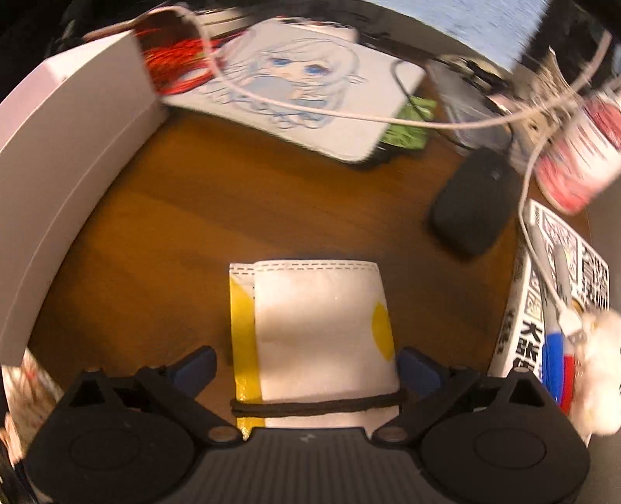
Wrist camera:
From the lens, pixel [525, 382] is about 7.0 centimeters away.
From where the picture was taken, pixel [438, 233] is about 20.5 centimeters away.
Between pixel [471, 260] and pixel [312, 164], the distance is 15.0 centimeters.
